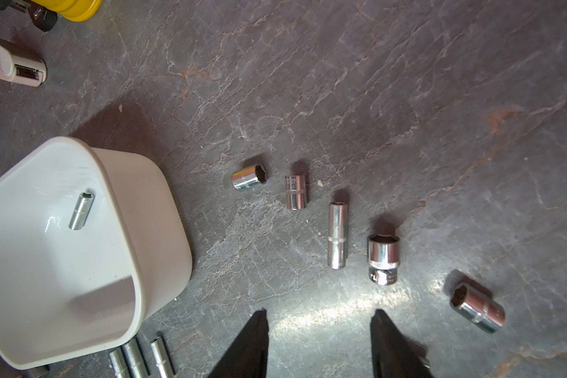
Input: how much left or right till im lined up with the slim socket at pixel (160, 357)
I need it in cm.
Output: 17.5 to the left
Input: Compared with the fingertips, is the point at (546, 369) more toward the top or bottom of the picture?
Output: bottom
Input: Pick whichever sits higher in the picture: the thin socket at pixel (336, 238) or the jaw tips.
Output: the thin socket at pixel (336, 238)
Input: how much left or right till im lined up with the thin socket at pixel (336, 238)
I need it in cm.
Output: 1.5 to the right
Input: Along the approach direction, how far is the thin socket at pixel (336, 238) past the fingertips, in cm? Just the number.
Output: 8.0
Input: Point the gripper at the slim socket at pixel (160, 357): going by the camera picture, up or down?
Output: down
